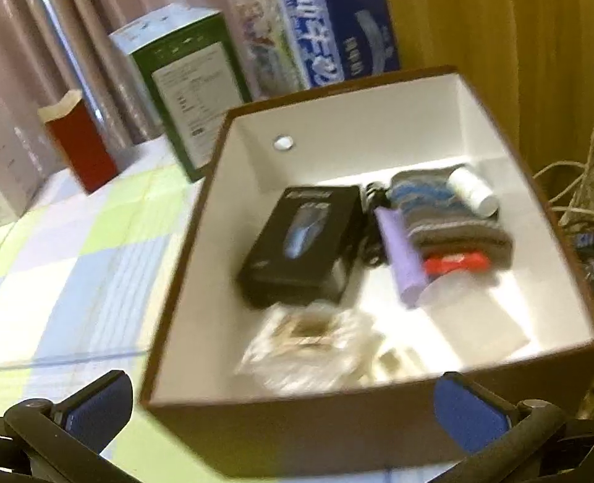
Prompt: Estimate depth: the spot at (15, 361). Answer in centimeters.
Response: roughly 45.6 cm

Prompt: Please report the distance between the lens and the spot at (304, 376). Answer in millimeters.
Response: roughly 309 mm

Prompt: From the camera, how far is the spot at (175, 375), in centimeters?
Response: roughly 26.7 cm

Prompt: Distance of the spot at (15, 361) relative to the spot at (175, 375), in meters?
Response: roughly 0.322 m

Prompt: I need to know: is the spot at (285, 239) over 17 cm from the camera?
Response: yep

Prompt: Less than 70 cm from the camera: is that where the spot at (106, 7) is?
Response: nope

